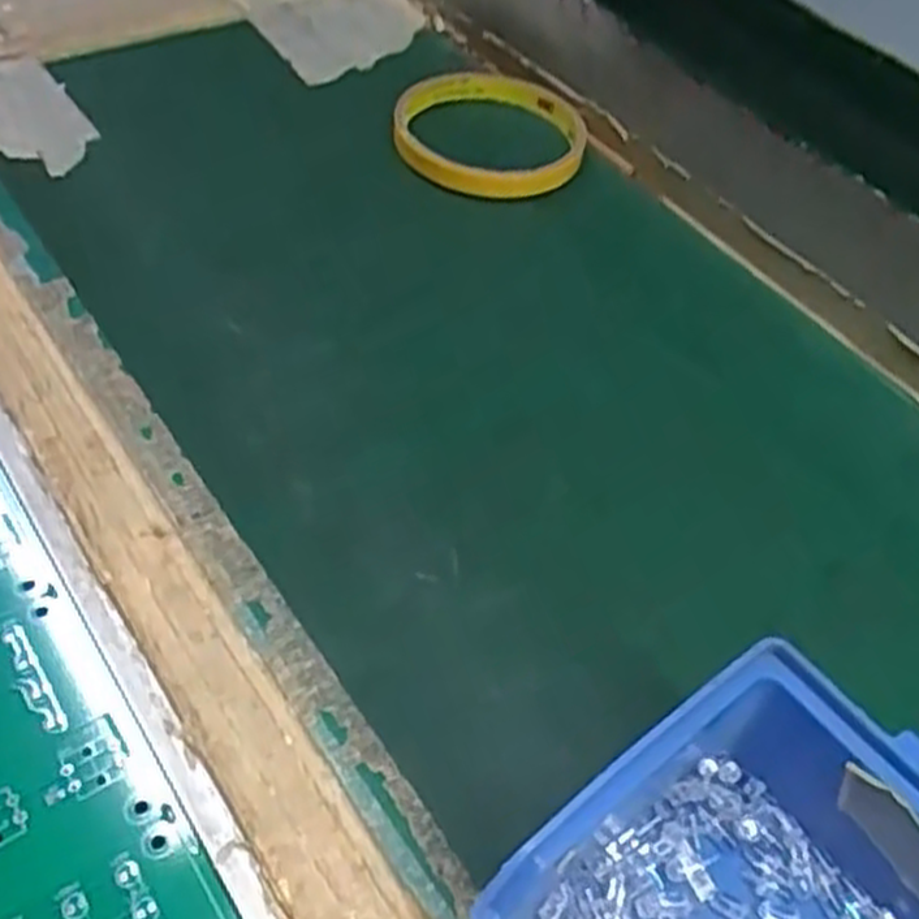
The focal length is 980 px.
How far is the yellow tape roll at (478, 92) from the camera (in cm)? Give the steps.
Opposite edges: (393, 118), (584, 153)
Actual size: about 8.5 cm
Apparent size = sqrt((584 - 393)^2 + (153 - 118)^2) = 194 px
Distance = focal length * actual size / apparent size = 980 * 8.5 / 194 = 42.9 cm
